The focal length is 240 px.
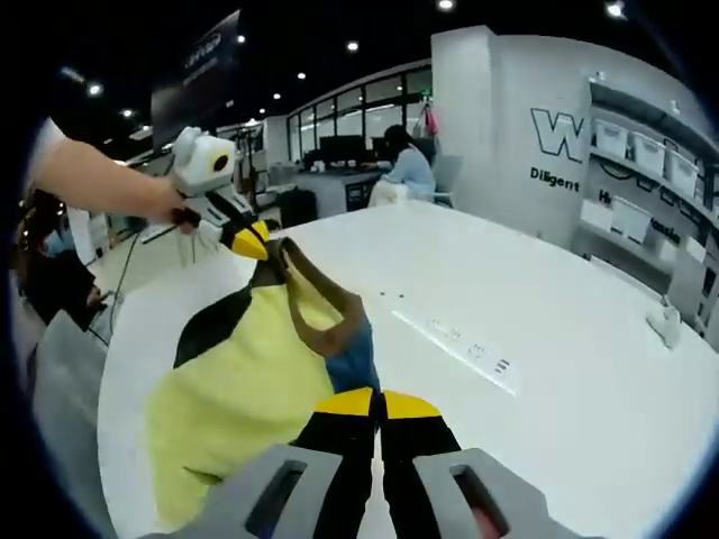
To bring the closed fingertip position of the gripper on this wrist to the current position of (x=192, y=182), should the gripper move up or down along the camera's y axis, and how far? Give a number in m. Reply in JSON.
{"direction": "up", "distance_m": 0.164}

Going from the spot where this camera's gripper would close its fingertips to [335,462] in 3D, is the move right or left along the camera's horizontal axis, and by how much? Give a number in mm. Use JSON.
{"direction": "left", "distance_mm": 22}

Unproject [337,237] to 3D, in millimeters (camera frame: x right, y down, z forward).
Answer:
(-97, -119, 645)

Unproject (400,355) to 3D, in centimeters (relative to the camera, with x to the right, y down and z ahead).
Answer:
(3.6, 9.6, 29.2)

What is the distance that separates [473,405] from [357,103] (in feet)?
16.426

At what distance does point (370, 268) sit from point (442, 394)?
30.4cm

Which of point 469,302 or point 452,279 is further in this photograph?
point 452,279

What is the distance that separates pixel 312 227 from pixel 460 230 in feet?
1.514

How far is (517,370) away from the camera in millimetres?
254

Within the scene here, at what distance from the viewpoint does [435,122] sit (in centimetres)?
205.9

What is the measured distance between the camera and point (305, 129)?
5038mm

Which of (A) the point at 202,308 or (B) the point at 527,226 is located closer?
(A) the point at 202,308

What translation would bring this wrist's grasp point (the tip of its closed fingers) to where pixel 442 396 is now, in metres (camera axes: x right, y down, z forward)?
(0.066, 0.075, 0.108)

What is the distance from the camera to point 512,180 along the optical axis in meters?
1.956

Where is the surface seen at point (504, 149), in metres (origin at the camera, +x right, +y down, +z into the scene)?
(1.342, -1.325, 1.874)

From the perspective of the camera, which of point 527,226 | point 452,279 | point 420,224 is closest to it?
point 452,279

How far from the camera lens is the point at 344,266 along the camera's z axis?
19.58 inches

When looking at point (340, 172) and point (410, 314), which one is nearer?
point (410, 314)

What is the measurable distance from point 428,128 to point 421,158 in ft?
2.050

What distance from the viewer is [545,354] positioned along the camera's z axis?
0.877 feet

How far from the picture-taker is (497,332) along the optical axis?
1.037 ft

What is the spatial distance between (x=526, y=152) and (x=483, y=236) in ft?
6.380

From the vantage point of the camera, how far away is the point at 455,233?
26.26 inches

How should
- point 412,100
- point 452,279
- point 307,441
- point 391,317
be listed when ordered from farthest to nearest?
point 412,100 > point 452,279 > point 391,317 > point 307,441

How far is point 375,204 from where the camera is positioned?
2102 millimetres

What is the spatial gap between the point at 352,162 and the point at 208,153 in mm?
2816

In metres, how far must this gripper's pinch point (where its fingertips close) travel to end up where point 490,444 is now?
0.163
